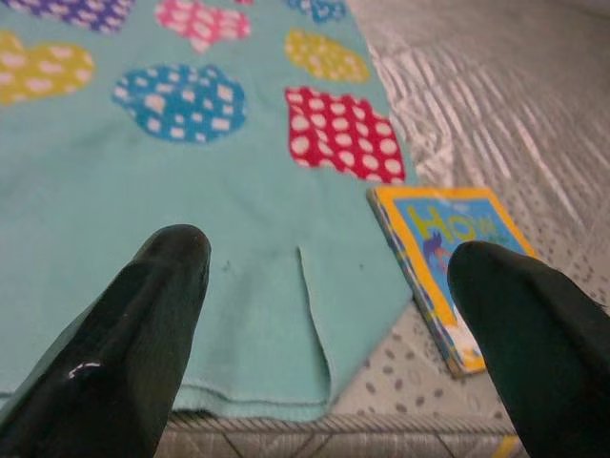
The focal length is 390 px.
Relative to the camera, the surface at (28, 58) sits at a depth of 36.7 cm.
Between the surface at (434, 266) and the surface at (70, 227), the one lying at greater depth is the surface at (434, 266).
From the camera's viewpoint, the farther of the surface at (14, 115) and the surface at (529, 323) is the surface at (14, 115).
